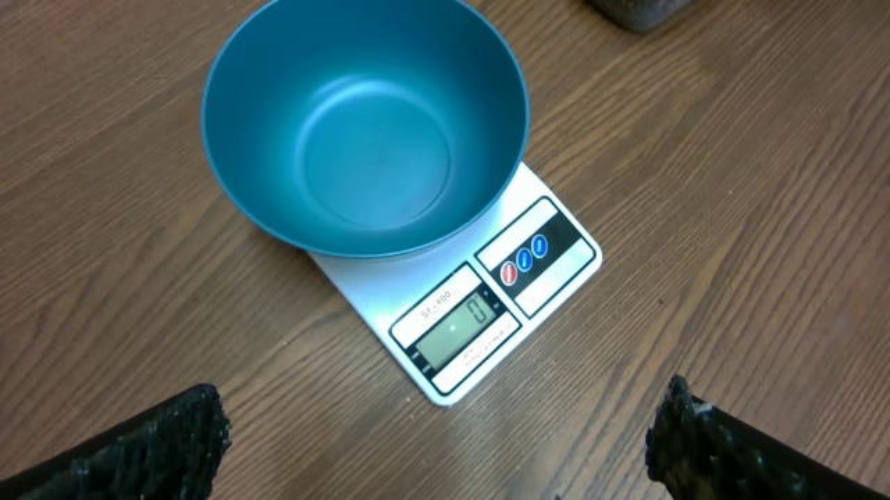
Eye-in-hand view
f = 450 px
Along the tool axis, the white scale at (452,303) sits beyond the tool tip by 0.17 m.
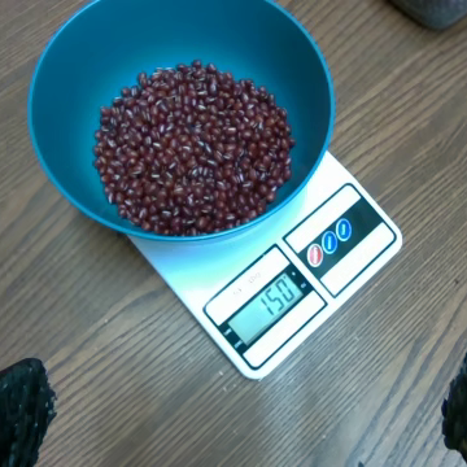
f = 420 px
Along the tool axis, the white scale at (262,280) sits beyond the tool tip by 0.18 m.
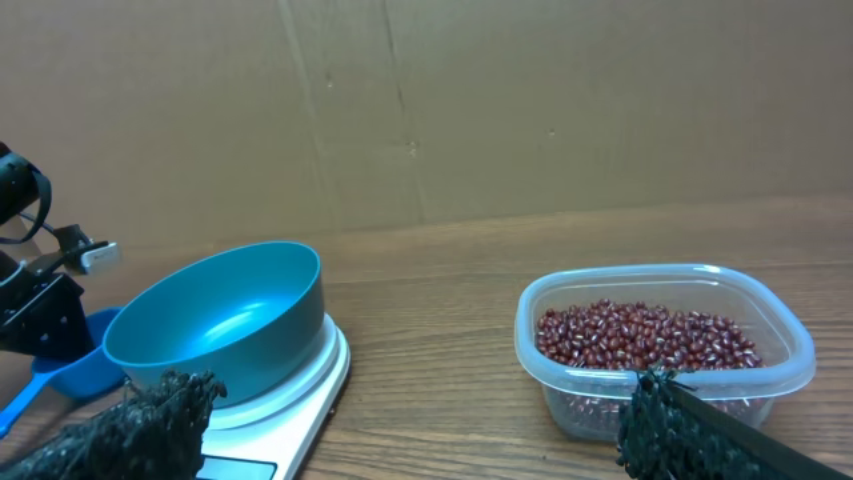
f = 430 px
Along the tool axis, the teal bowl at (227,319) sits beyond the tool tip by 0.27 m.
